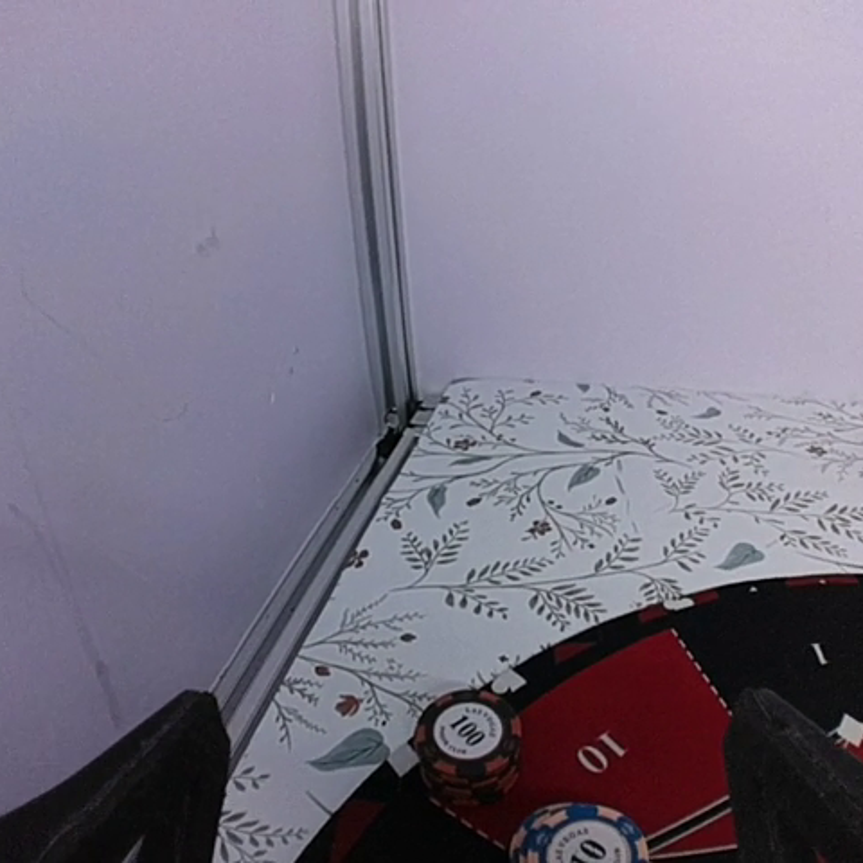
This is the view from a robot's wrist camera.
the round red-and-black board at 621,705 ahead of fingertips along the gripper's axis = 10.2 cm
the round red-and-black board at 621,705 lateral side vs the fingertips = right
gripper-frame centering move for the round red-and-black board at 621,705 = right by 6.1 cm, down by 12.4 cm
